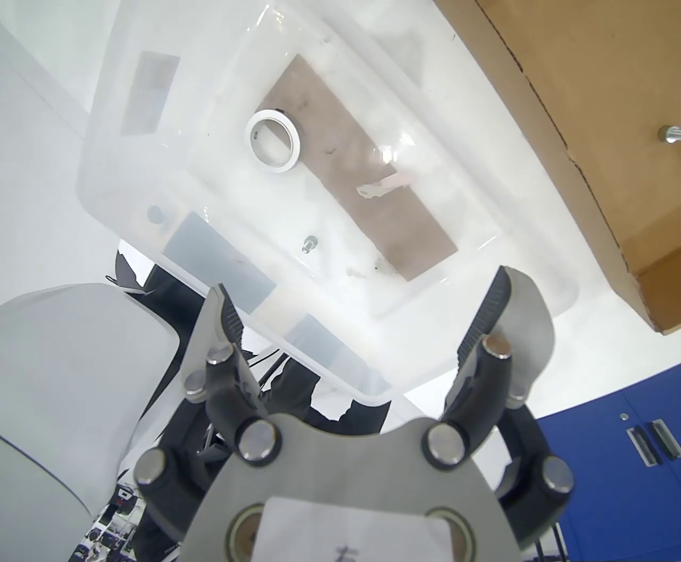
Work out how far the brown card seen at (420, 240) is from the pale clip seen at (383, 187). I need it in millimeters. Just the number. 64
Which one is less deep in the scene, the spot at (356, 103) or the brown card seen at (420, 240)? spot at (356, 103)
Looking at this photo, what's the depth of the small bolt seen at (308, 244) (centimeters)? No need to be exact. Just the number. 26
